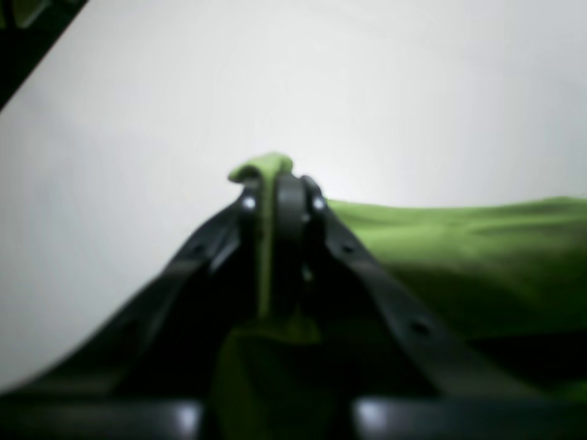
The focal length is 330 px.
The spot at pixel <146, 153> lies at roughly 26.9 cm from the camera.
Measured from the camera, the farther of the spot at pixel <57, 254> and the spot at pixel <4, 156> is the spot at pixel <4, 156>.
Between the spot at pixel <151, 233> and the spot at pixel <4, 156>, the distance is 17.2 cm.
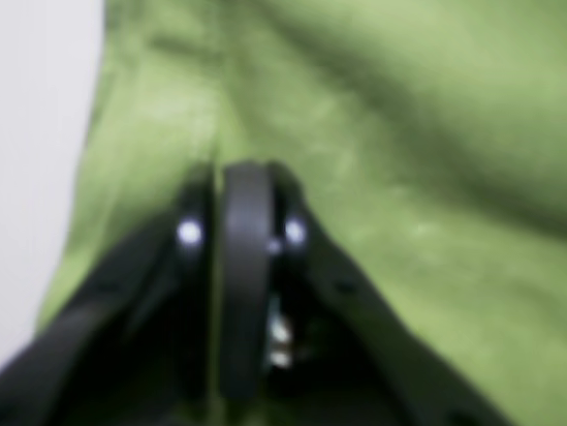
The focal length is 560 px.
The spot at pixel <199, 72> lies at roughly 12.2 cm from the camera.
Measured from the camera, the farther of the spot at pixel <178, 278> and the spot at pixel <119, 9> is the spot at pixel <119, 9>.
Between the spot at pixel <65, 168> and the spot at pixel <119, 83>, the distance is 2.2 cm.
